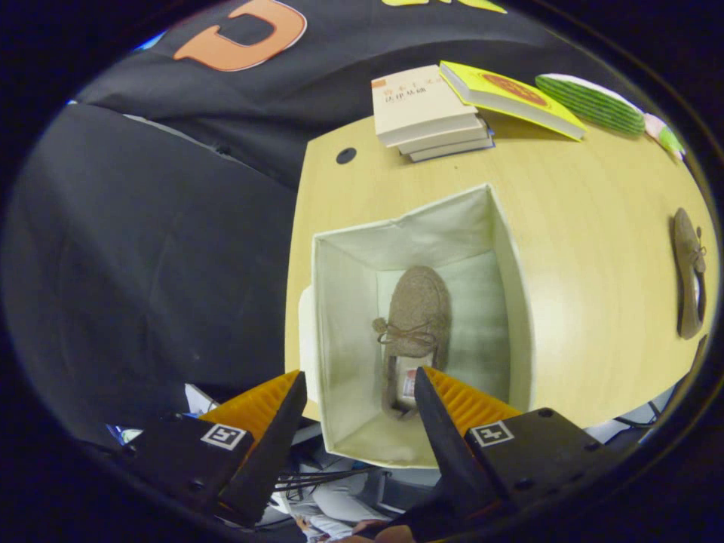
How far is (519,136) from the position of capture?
32.9 cm

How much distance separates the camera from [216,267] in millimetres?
743

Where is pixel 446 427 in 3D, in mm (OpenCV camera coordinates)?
(36, 75, 76)

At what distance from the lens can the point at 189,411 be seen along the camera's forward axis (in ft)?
2.17

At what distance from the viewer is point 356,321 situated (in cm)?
29.7

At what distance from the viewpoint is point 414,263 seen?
339 millimetres

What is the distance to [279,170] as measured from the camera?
2.613 ft

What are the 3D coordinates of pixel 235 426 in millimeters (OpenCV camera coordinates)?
(-54, 76, 71)

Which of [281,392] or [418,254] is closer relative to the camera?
[281,392]

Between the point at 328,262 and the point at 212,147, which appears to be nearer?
the point at 328,262

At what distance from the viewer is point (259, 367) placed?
2.981ft

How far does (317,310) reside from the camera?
23.5cm

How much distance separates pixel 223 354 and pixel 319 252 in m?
0.84

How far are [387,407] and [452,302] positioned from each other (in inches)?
7.84

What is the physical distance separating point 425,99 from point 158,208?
78.5cm

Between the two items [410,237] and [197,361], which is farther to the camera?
[197,361]

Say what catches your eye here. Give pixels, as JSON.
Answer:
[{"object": "table", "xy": [593, 219]}]

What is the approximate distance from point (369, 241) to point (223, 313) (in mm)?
764
